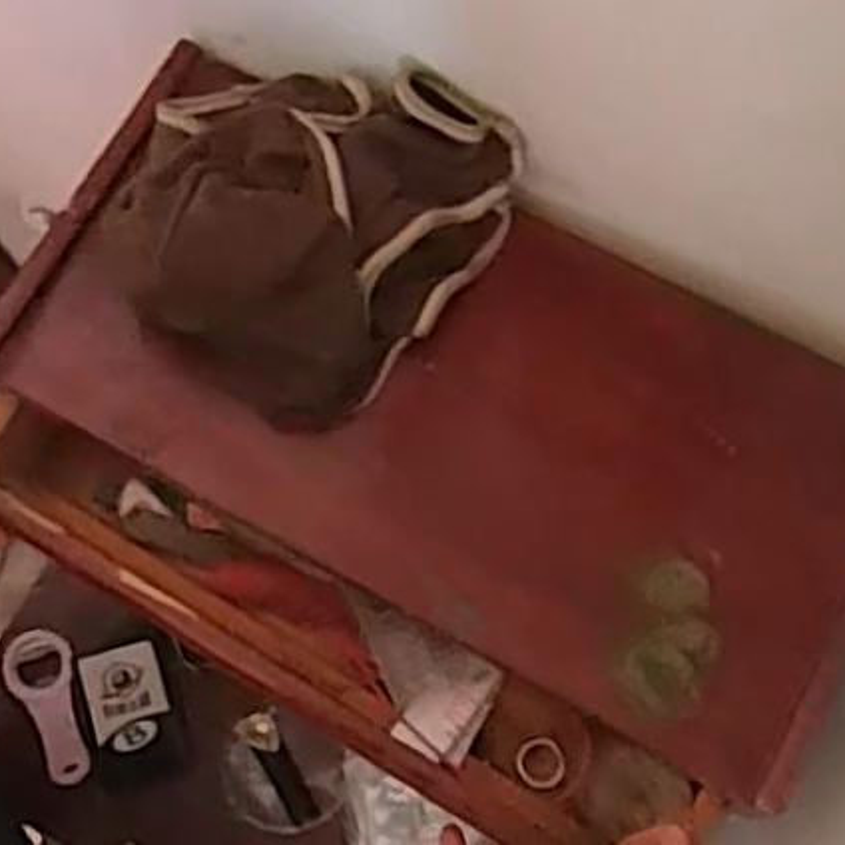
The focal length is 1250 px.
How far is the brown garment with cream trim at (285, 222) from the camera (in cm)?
57.4
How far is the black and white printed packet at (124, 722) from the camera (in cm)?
80.3
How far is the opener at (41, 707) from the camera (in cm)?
81.9
